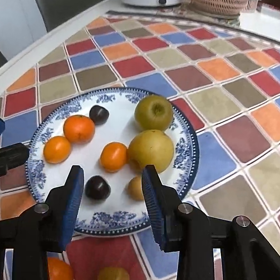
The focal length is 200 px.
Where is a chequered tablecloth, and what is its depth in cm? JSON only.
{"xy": [255, 140], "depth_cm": 22.3}
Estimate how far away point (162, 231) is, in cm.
6.8
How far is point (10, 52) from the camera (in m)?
0.97
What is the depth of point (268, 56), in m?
0.36
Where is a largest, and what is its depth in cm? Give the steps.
Pixel: (79, 128)
Edge pixels: (63, 129), (95, 129)
Size in the image = 95 - 63 = 32 px
Real size ≈ 4.0 cm
Depth = focal length · real size / size in the image = 200 · 4.0 / 32 = 25.0 cm
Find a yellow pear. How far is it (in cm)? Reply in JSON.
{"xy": [151, 151], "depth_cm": 19.2}
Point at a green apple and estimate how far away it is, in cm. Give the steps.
Pixel: (153, 112)
Edge pixels: (134, 112), (173, 113)
Size in the image = √((173 - 134)² + (113 - 112)²) = 39 px
Real size ≈ 4.6 cm
Depth = focal length · real size / size in the image = 200 · 4.6 / 39 = 23.6 cm
